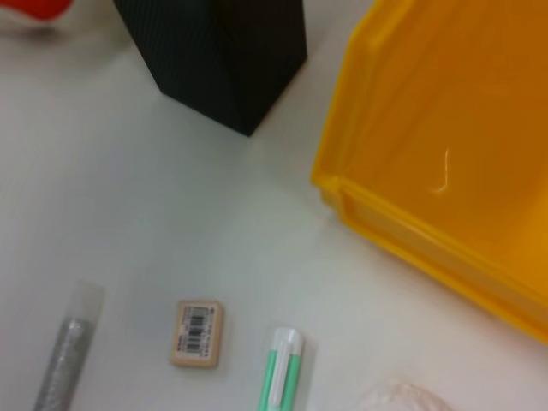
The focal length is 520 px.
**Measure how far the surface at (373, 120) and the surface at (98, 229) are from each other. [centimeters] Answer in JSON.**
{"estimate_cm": 17.0}

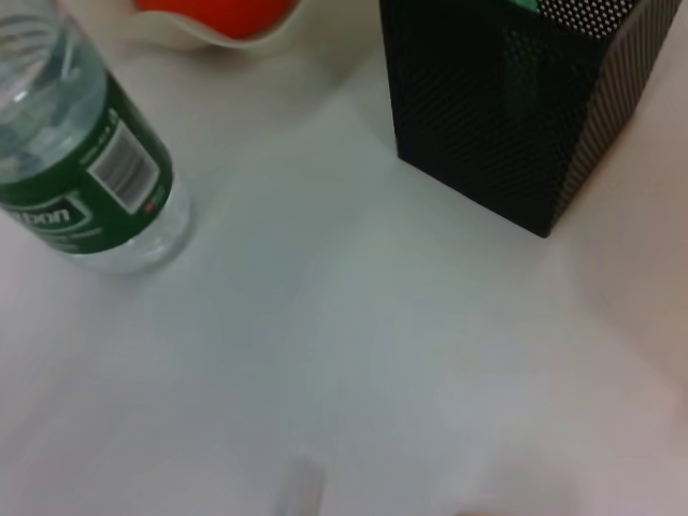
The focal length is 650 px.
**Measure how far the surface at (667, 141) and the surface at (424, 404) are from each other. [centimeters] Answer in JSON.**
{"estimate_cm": 14.6}

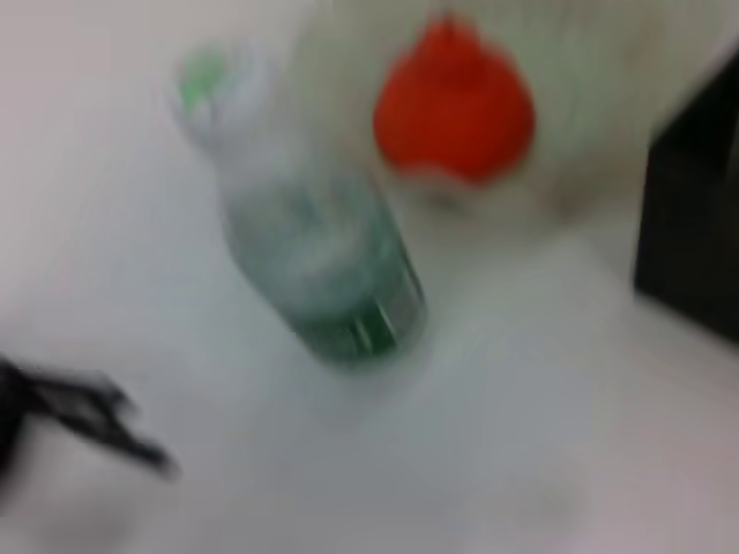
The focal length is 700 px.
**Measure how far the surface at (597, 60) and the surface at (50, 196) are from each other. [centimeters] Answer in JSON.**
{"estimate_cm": 36.3}

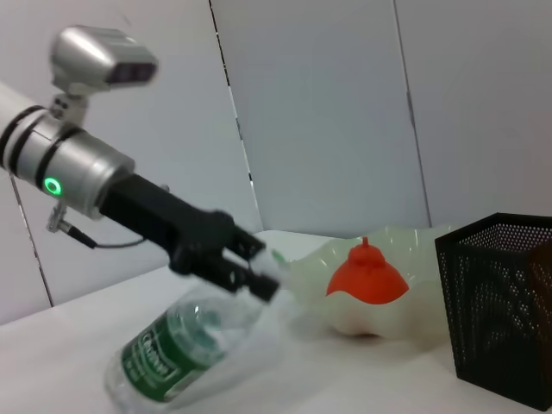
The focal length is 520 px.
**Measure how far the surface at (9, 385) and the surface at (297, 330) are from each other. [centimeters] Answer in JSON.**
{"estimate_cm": 31.7}

